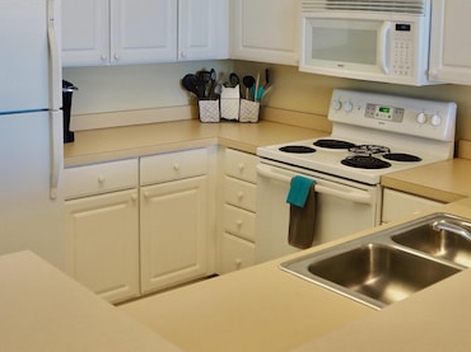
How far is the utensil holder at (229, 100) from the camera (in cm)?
418.4
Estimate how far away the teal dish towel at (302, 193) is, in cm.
314.1
